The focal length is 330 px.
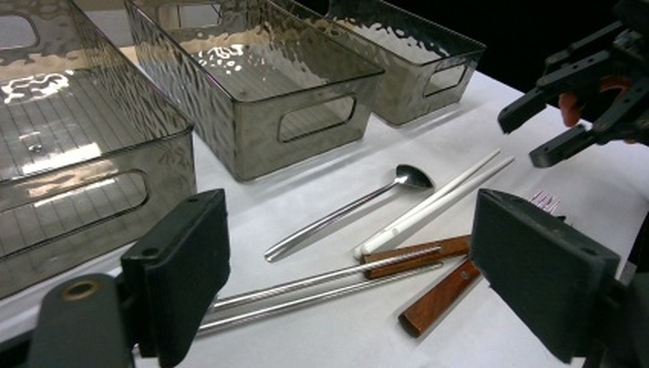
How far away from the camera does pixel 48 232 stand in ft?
0.689

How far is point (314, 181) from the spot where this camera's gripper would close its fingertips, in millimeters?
182

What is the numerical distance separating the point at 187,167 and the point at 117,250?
70 mm

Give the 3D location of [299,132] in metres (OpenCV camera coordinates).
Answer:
(-0.026, -0.053, 0.340)

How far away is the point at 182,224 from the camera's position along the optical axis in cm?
7.4

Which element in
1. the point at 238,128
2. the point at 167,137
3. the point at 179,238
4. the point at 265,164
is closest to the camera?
the point at 179,238

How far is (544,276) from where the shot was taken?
0.210ft

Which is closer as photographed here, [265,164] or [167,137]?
[167,137]

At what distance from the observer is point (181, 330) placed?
6.9cm

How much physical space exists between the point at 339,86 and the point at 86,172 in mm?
186

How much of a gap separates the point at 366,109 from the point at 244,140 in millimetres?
133

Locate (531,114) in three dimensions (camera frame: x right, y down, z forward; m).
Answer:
(0.184, -0.062, 0.292)

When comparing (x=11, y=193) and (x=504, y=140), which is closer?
(x=11, y=193)

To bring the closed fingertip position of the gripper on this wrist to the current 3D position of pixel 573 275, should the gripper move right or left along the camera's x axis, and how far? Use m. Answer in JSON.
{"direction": "right", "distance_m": 0.034}

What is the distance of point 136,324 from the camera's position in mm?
63

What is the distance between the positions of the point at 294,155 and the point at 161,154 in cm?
12.5

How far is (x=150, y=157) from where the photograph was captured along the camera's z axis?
0.188 m

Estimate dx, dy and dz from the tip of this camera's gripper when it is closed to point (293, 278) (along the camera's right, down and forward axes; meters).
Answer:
(-0.030, 0.055, 0.108)

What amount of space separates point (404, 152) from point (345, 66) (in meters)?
0.109

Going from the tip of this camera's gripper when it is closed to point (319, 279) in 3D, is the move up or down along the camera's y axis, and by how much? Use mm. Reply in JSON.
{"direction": "down", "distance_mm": 54}

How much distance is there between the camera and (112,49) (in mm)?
263

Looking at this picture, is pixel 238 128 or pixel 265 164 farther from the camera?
pixel 265 164

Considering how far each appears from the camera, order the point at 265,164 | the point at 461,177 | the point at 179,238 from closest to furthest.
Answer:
the point at 179,238
the point at 265,164
the point at 461,177

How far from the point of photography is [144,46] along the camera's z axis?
0.355 meters

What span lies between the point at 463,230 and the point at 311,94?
0.553ft

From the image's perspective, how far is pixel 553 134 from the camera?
439 millimetres

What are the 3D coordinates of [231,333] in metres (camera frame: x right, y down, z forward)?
(-0.053, 0.085, 0.189)
